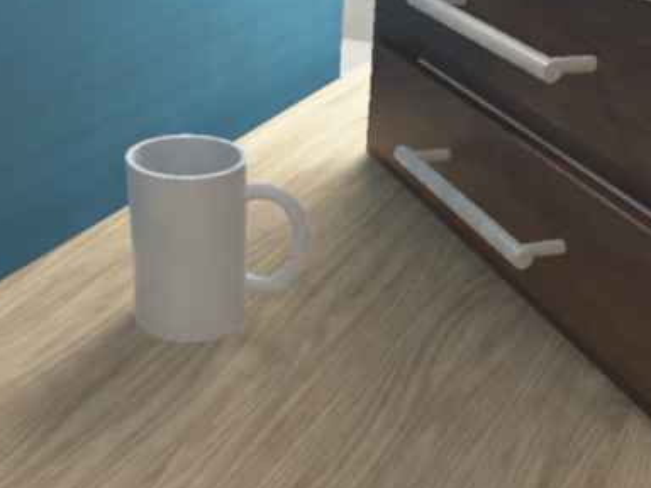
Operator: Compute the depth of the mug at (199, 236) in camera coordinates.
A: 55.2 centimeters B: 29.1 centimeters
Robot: A
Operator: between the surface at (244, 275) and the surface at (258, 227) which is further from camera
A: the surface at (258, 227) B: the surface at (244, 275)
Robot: A
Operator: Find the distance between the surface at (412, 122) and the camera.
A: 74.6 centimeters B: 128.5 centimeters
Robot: A
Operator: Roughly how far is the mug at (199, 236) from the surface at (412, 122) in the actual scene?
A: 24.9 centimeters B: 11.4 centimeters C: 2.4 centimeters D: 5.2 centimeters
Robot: A
